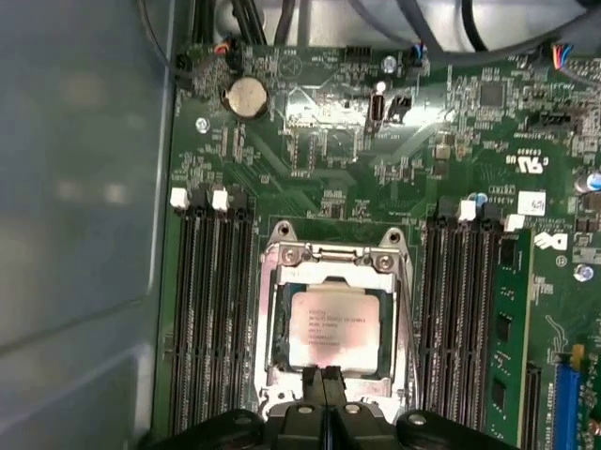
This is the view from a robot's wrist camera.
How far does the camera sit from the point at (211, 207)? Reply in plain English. 182 mm or so.
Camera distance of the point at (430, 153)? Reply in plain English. I'd estimate 187 mm.
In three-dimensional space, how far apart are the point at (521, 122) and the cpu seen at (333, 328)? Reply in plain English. ~139 mm
